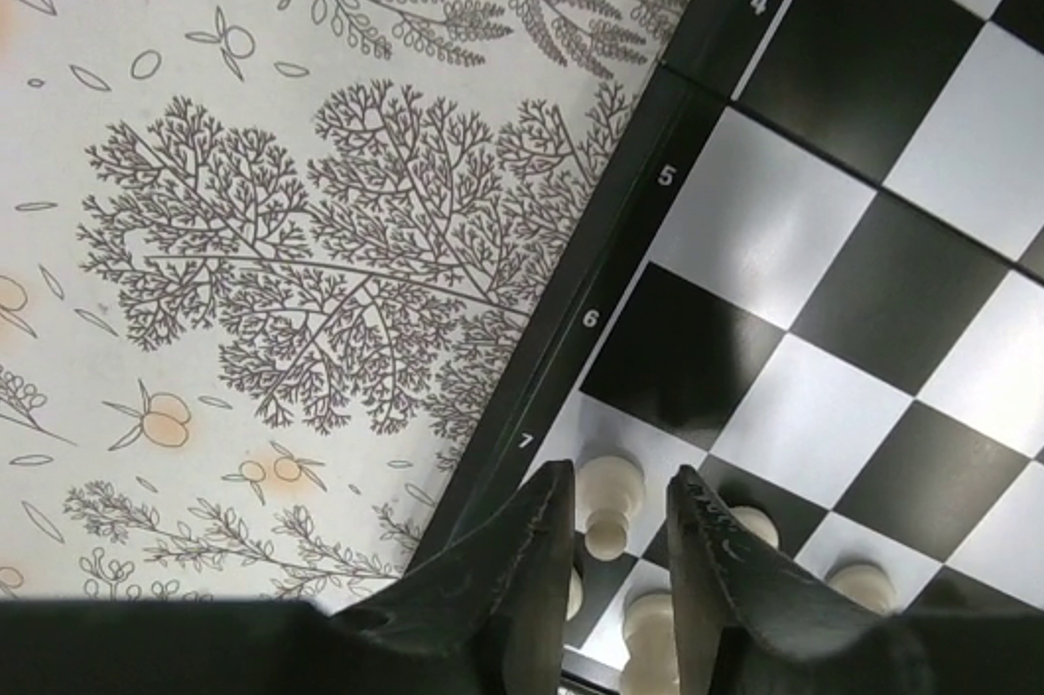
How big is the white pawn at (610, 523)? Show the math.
True span ≈ 2.2 cm
Endpoints: (610, 457), (610, 560)
Span in pixels = 560 - 457 = 103 px
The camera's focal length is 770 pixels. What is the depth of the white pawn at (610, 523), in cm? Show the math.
Distance = focal length · true span / span in pixels = 770 · 2.2 / 103 = 16.4 cm
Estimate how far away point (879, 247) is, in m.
0.148
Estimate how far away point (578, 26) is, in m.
0.148
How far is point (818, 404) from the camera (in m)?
0.161
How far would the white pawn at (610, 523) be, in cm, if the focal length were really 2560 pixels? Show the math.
Distance = focal length · true span / span in pixels = 2560 · 2.2 / 103 = 54.7 cm
